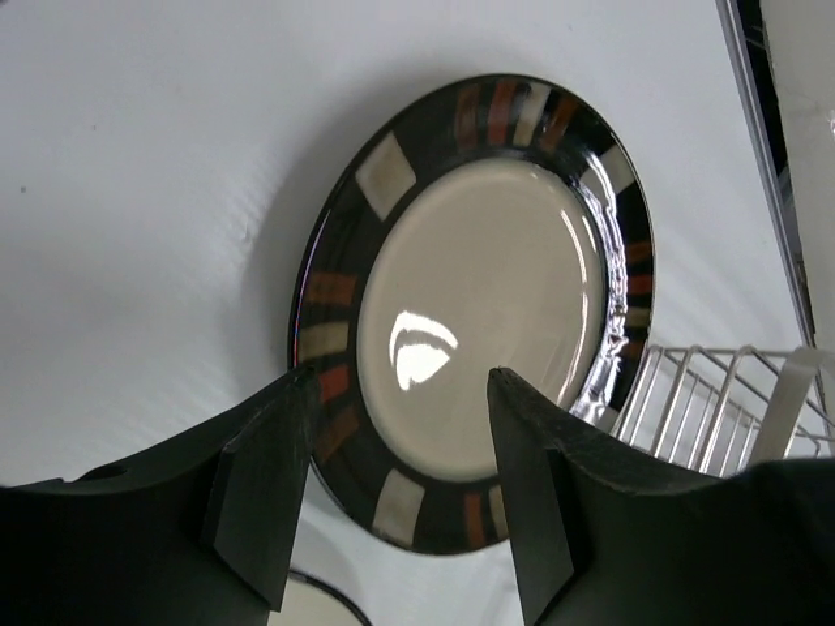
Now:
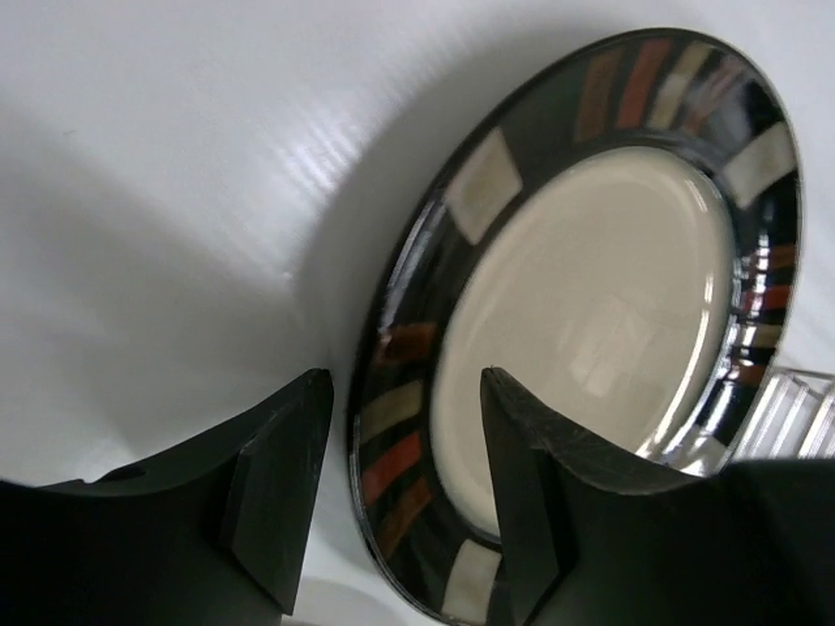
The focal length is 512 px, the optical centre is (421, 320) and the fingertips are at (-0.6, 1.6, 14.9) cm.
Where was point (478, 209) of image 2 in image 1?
[382, 194]
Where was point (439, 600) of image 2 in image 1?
[369, 514]
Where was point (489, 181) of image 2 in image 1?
[390, 173]
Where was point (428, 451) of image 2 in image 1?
[356, 385]
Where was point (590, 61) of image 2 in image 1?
[457, 92]
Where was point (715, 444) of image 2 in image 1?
[611, 411]
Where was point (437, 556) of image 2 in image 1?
[367, 477]
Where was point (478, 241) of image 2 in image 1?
[385, 218]
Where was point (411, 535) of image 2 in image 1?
[344, 451]
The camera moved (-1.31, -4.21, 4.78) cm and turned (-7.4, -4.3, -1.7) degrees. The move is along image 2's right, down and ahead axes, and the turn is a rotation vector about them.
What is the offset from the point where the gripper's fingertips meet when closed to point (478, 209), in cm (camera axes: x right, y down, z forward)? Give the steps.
In image 1: (382, 194)
Lens distortion: small
Corrected for the turn = (382, 194) rotated by (7.4, 4.3, 1.7) degrees = (425, 121)
Parallax in y = 121 - 209 = -88 px
Pixels from centre = 121 - 320 = -199 px
Depth = (focal length × move down - pixels from centre × move ahead) / parallax = (512 × (-4.21) - (-199) × 4.78) / (-88) = (-2155.52 - (-951.22)) / (-88) = -1204.3 / (-88) = 13.7 cm
Right of the camera = (x - centre x) × depth / focal length = (478 - 421) × 13.7 / 512 = 1.5 cm
Down from the camera = (y - centre y) × depth / focal length = (209 - 320) × 13.7 / 512 = -3.0 cm
Offset = (right, down, depth) - fingertips = (1.5, -3.0, 13.7) - (-0.6, 1.6, 14.9) = (2.1, -4.6, -1.2) cm
Would closing now pinch that exact spot? no
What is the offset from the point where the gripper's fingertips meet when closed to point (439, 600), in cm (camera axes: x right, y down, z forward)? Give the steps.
In image 1: (369, 514)
Lens distortion: small
Corrected for the turn = (369, 514) rotated by (7.4, 4.3, 1.7) degrees = (404, 440)
Parallax in y = 440 - 600 = -160 px
Pixels from centre = 440 - 320 = 120 px
Depth = (focal length × move down - pixels from centre × move ahead) / parallax = (512 × (-4.21) - 120 × 4.78) / (-160) = (-2155.52 - 573.6) / (-160) = -2729.12 / (-160) = 17.1 cm
Right of the camera = (x - centre x) × depth / focal length = (439 - 421) × 17.1 / 512 = 0.6 cm
Down from the camera = (y - centre y) × depth / focal length = (600 - 320) × 17.1 / 512 = 9.4 cm
Offset = (right, down, depth) - fingertips = (0.6, 9.4, 17.1) - (-0.6, 1.6, 14.9) = (1.2, 7.8, 2.2) cm
Would closing now pinch that exact spot? no
